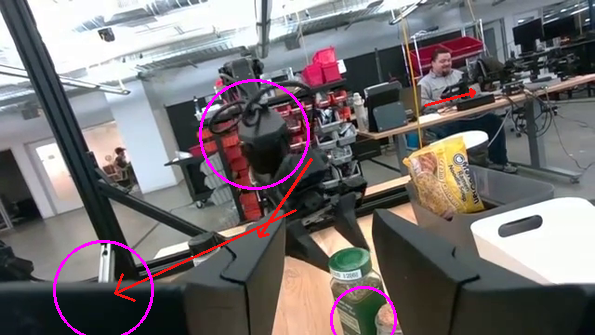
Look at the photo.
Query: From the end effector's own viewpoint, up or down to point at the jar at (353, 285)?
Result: down
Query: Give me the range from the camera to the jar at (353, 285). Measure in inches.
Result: 11.9
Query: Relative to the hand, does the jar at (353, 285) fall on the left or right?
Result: right
